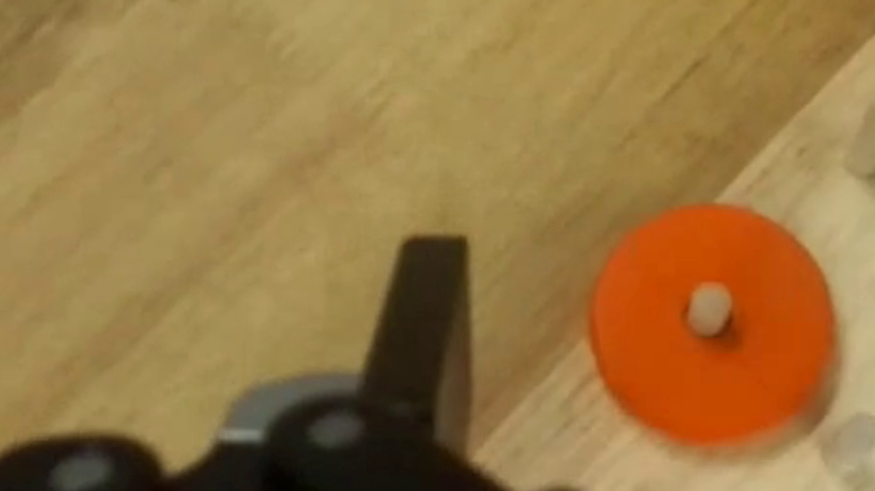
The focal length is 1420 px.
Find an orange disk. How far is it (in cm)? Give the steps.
Position in the image: (718, 389)
Opposite edges: (594, 358), (827, 291)
Apparent span = sqrt((827 - 594)^2 + (358 - 291)^2) = 242 px
Real span ≈ 3.7 cm
Distance = focal length * real span / apparent span = 1420 * 3.7 / 242 = 21.7 cm
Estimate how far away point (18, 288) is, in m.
0.241
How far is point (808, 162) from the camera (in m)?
0.236
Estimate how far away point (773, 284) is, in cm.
21.7
